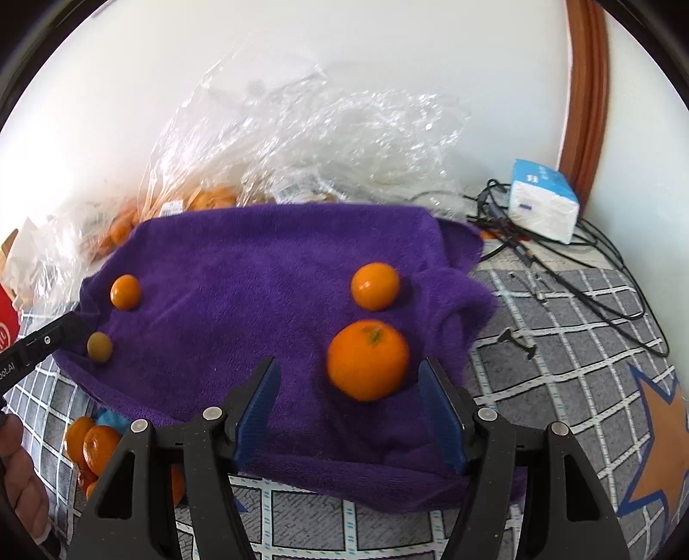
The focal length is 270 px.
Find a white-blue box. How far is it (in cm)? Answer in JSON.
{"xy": [543, 204], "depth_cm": 22.7}
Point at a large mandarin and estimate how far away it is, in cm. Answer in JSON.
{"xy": [367, 359], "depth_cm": 12.1}
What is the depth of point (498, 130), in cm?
30.7
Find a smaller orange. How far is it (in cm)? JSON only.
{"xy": [374, 287], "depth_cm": 16.6}
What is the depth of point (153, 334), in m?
0.171
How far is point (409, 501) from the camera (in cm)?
8.0
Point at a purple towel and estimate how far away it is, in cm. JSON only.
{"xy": [259, 267], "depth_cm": 21.8}
